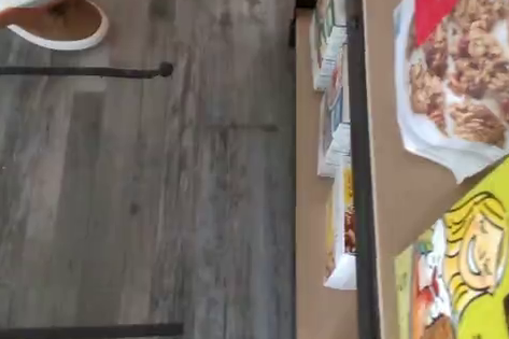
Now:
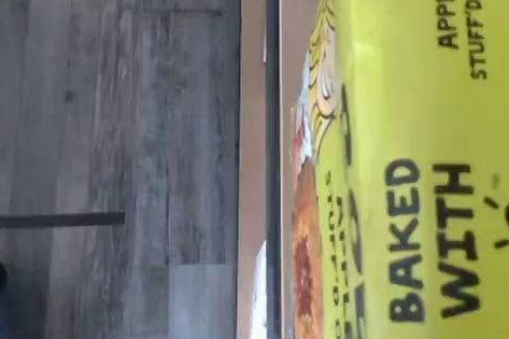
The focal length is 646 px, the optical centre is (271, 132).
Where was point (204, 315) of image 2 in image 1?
out of view
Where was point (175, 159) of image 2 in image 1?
[234, 270]
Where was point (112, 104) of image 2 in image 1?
[174, 216]
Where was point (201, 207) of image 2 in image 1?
[259, 318]
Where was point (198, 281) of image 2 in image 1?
out of view
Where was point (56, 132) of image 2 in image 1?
[121, 244]
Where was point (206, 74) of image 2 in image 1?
[262, 187]
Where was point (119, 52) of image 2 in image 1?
[181, 166]
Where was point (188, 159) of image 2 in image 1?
[246, 270]
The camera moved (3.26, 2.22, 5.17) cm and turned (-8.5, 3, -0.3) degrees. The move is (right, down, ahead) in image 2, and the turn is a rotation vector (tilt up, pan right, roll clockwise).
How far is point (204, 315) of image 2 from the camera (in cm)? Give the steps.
Same point in image 1: out of view, so can't triangulate
Estimated depth ≈ 94.2 cm
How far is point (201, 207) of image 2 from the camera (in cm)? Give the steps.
Same point in image 1: (259, 318)
Lens distortion: small
With the camera's turn undone = (259, 318) rotated by (8.5, -3, 0.3) degrees = (225, 218)
Parallax in x = 225 − 201 = 24 px
Pixels from centre = 225 − 271 = -46 px
Depth = (focal length × move right − pixels from centre × move ahead) ÷ parallax = (646 × 3.26 − (-46) × 5.17) ÷ 24 = (2105.96 − (-237.82)) ÷ 24 = 2343.78 ÷ 24 = 97.7 cm
